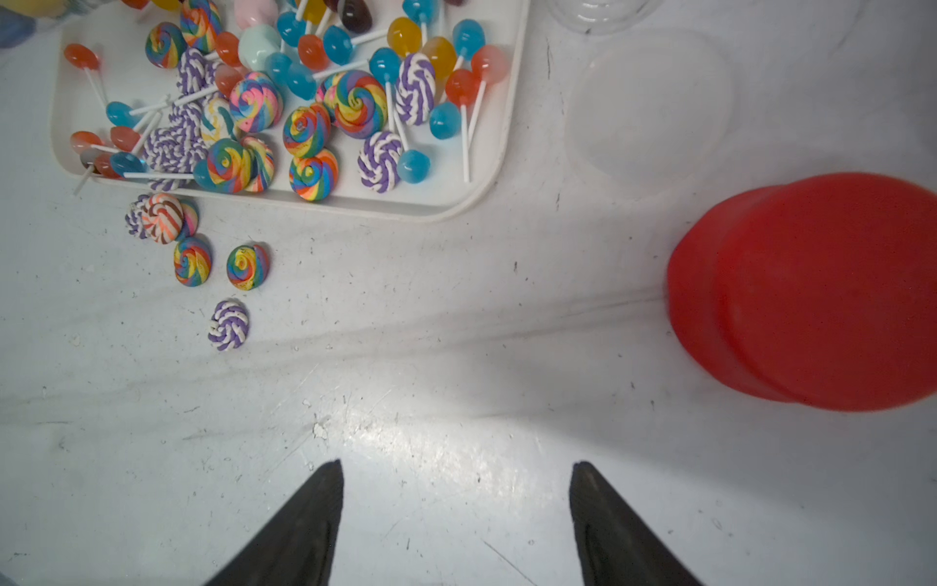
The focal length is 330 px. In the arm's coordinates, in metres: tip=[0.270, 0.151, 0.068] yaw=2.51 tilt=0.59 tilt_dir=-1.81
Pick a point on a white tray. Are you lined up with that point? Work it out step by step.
White tray: at (112, 29)
Where the gripper would land: (487, 422)
Gap right in the image: about -0.248 m
Gap up in the image: about 0.220 m
Image right, in the arm's axes = (cos(yaw), sin(yaw)) = (cos(2.51), sin(2.51)) = (-0.807, 0.590)
Image up, in the arm's axes = (-sin(yaw), cos(yaw)) = (-0.590, -0.807)
Move = gap right * image right + gap up * image up = -0.248 * (-0.807, 0.590) + 0.220 * (-0.590, -0.807) = (0.070, -0.324) m
Target = tip + move = (0.270, 0.151) + (0.070, -0.324) = (0.340, -0.173) m
Distance to move = sqrt(0.070^2 + (-0.324)^2) = 0.331 m
Lined up (within 0.02 m)? 0.331 >= 0.02, so no
